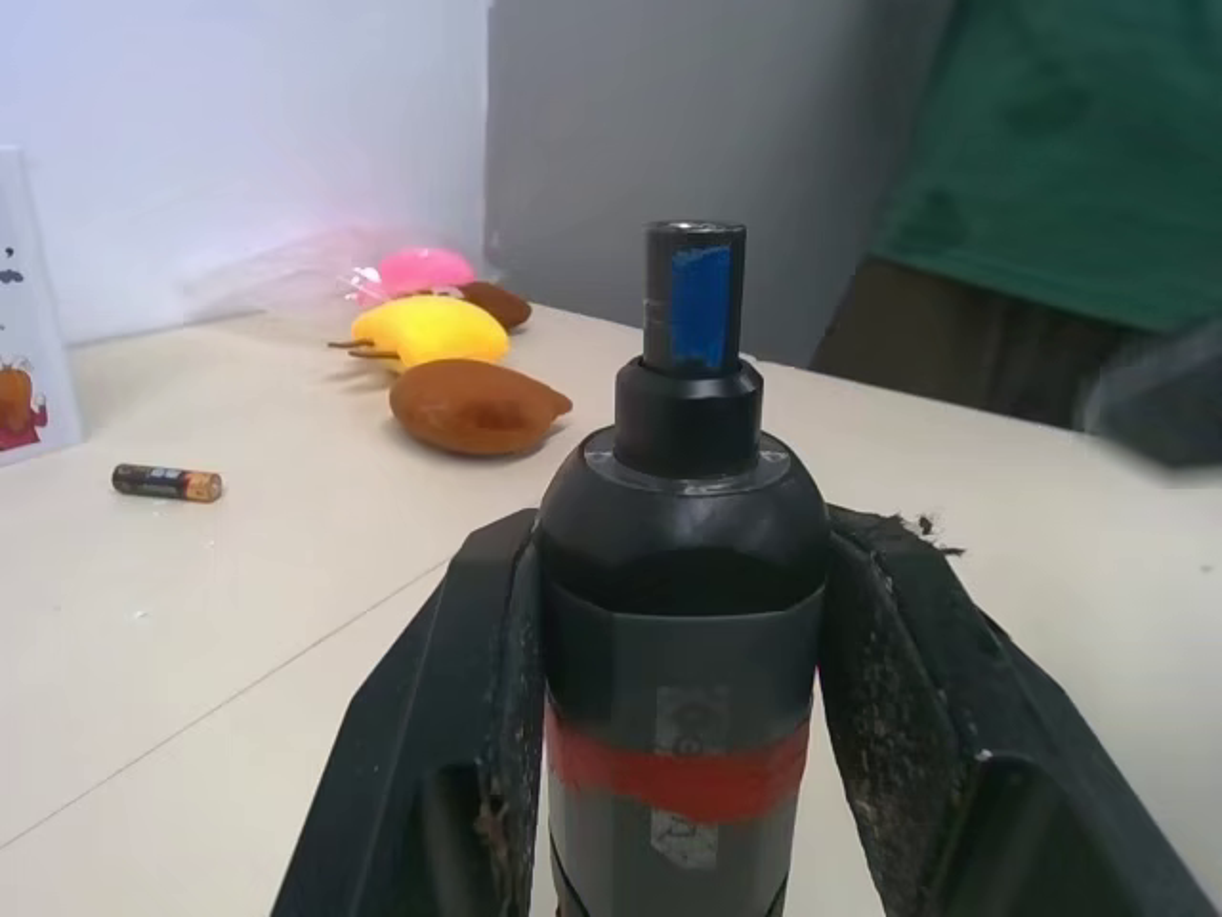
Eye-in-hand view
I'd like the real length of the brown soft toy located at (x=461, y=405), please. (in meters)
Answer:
0.097
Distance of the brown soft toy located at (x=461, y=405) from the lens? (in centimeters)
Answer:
42.6
